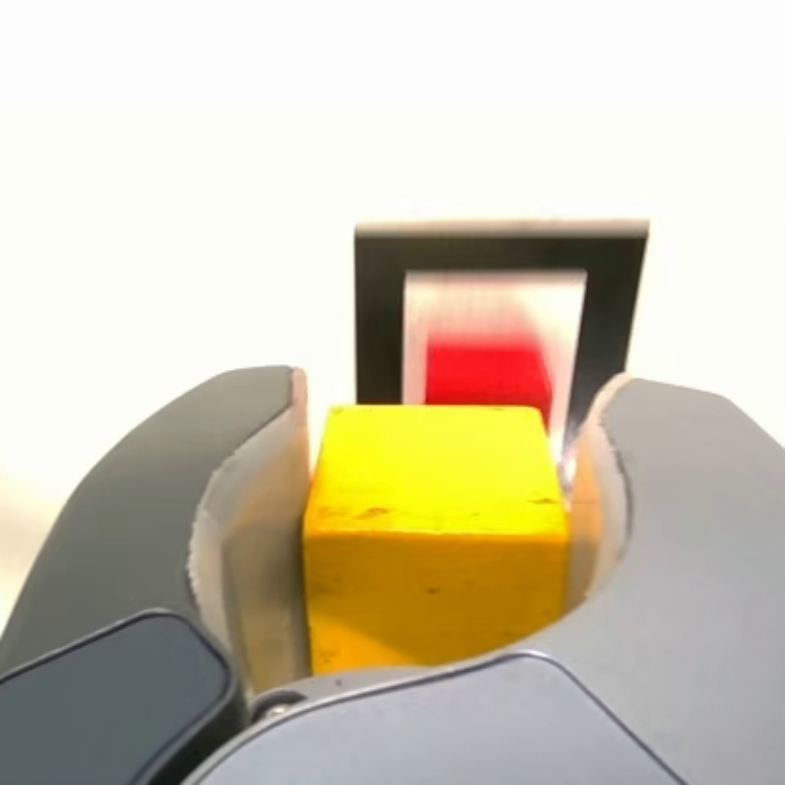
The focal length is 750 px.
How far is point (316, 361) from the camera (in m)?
0.285
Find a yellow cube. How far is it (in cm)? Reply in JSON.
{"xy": [449, 572], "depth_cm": 10.8}
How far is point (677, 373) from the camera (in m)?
0.266
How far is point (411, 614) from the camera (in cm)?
11.3
